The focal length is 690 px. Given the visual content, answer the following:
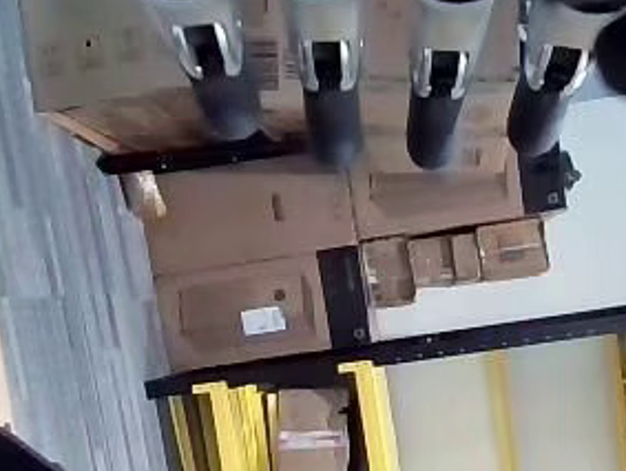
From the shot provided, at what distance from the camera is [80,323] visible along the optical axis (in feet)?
4.432

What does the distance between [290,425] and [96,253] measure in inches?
22.02

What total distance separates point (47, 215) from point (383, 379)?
2.800ft

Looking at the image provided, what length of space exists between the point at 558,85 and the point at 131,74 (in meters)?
1.238

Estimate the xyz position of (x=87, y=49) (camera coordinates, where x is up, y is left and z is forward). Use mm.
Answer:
(322, 400, 1380)

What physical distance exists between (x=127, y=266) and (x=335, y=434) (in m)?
0.598

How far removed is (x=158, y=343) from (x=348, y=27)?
61.04 inches

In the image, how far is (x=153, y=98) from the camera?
135.7cm

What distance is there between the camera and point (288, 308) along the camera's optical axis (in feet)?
5.472

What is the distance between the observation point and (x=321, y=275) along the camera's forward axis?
5.457 feet

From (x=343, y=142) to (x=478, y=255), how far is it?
4.873 feet

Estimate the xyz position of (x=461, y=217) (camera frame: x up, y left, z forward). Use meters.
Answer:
(0.042, -0.349, 1.627)

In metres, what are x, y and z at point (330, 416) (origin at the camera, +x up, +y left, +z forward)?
(-0.418, -0.038, 1.554)

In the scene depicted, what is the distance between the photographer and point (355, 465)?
1593 millimetres

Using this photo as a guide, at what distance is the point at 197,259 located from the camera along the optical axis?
170.2 cm

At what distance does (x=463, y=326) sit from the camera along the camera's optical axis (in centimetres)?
181.2

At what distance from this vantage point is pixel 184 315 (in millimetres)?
1697

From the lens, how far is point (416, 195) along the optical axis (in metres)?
1.645
